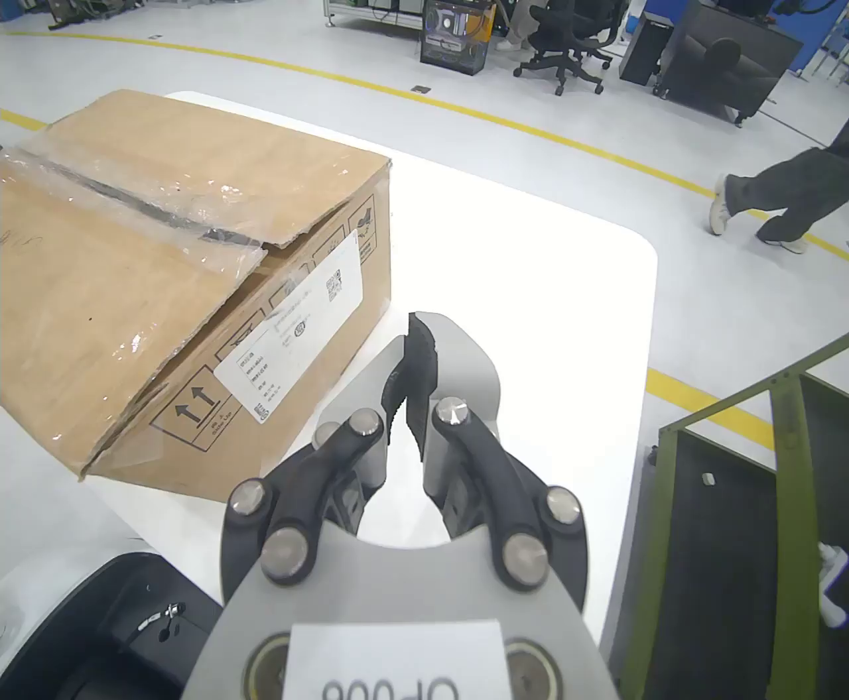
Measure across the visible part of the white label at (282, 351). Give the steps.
Physical size ≈ 12.2 cm
Edges: (236, 398), (360, 274)
Size in the image = √((360 − 236)² + (398 − 274)²) = 175 px
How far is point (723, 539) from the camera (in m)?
0.678
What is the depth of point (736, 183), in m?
1.370
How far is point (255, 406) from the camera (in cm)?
20.0
